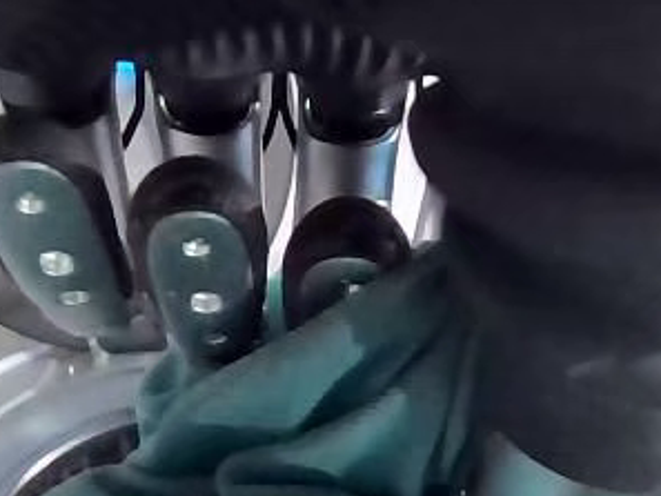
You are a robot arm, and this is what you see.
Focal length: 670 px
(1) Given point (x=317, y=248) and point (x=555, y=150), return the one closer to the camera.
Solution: point (x=555, y=150)
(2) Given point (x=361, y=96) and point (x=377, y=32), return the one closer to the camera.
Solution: point (x=377, y=32)
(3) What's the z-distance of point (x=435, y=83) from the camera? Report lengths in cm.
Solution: 6.7
